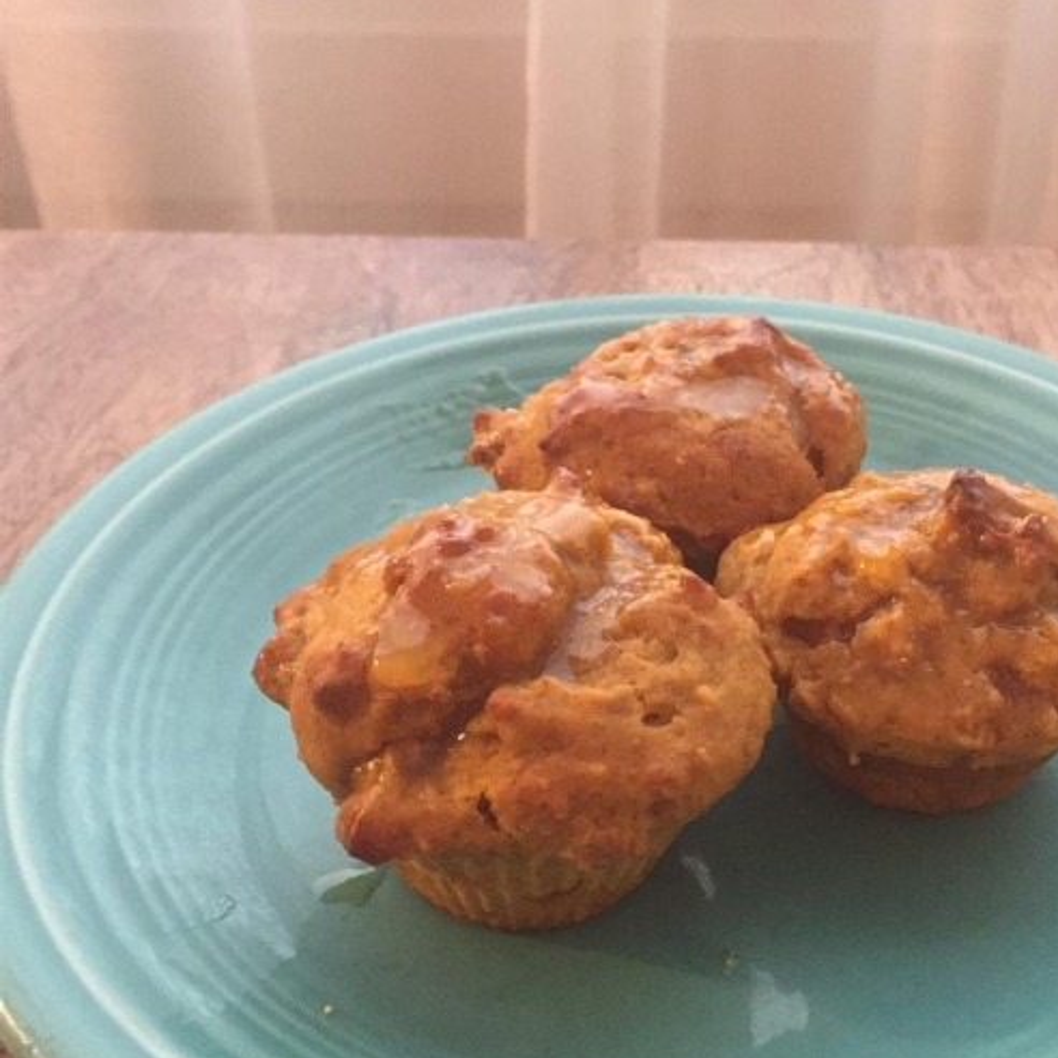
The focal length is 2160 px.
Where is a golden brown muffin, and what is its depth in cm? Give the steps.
Pixel: (519, 699)
Edges: (256, 678), (768, 725)
Size in pixels = sqrt((768 - 256)**2 + (725 - 678)**2) = 514 px
Real size ~ 7.5 cm
Distance = focal length * real size / size in pixels = 2160 * 7.5 / 514 = 31.5 cm
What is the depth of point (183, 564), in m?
0.389
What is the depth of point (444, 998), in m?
0.318
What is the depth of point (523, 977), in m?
0.322
